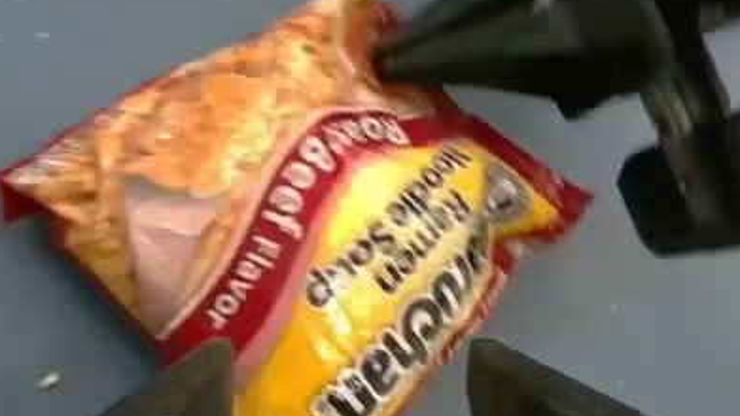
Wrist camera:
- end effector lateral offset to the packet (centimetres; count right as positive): -1
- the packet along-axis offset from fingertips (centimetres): 5
